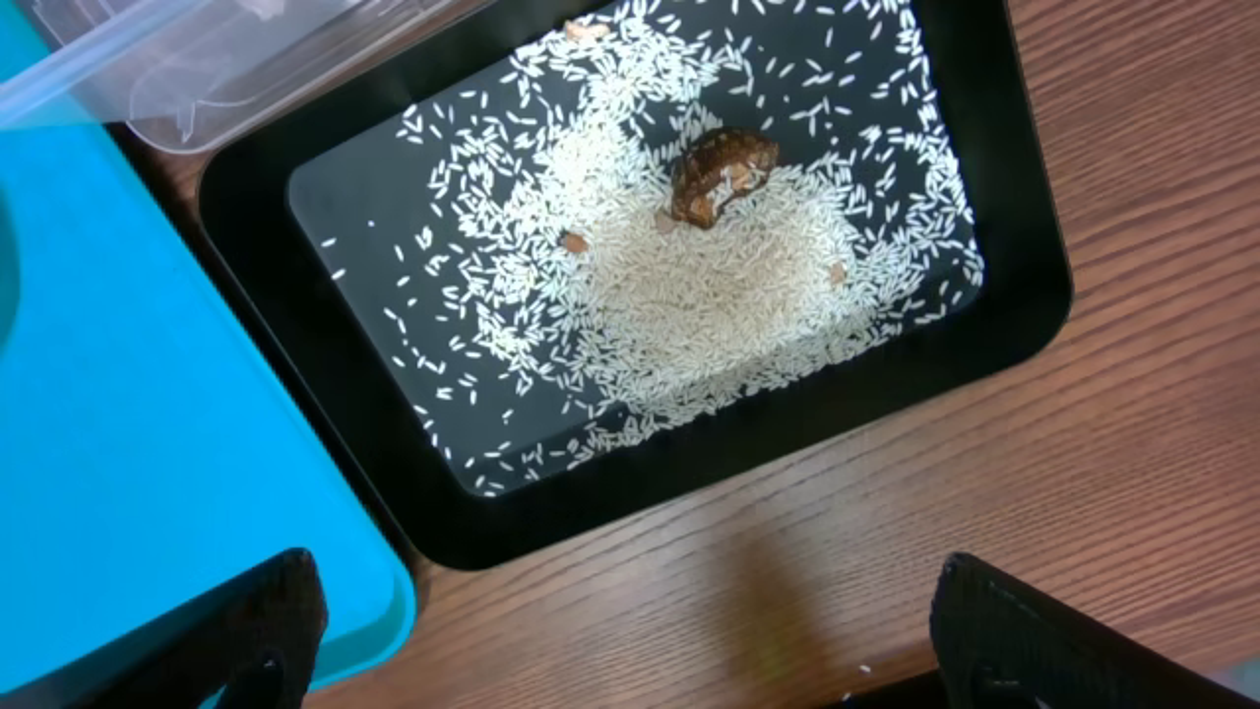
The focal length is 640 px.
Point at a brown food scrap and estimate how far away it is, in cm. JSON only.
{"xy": [729, 160], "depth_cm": 22.9}
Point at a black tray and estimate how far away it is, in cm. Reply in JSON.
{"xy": [469, 530], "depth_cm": 28.7}
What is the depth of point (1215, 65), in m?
0.239
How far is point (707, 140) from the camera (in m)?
0.245
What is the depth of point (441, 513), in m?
0.287
